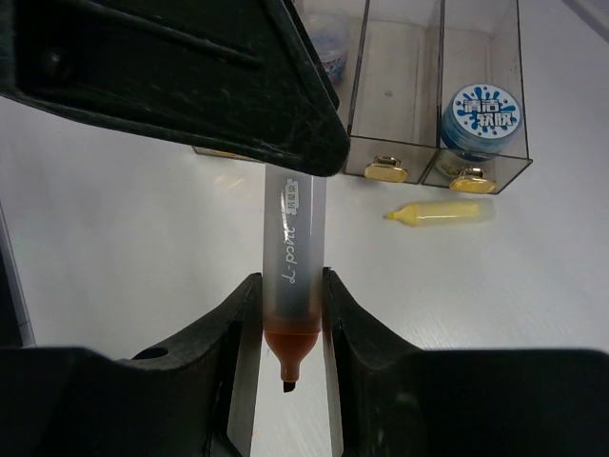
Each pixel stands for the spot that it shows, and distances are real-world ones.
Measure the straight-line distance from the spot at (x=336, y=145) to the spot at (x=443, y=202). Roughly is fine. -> 287 mm
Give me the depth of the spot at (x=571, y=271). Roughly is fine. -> 345 mm
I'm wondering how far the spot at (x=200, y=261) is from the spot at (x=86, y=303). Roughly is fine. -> 110 mm
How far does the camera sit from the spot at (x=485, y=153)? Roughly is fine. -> 325 mm
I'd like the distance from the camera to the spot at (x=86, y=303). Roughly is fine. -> 343 mm
